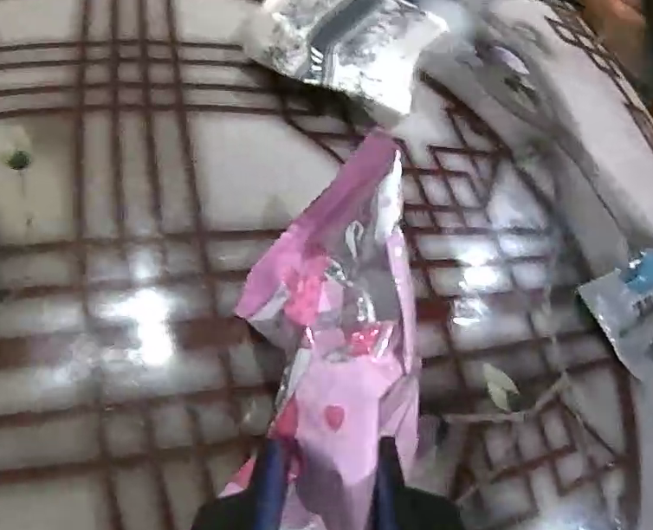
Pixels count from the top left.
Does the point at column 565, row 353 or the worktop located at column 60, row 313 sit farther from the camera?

The point at column 565, row 353

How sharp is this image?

Somewhat blurry and grainy

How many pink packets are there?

There is one pink packet.

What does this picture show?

A gripper's dark fingers are at a pink packet with heart shapes on it, lying on a shiny surface patterned with brown lines, with silvery packets nearby.

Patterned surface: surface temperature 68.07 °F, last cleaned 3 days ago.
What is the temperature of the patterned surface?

68.07 °F

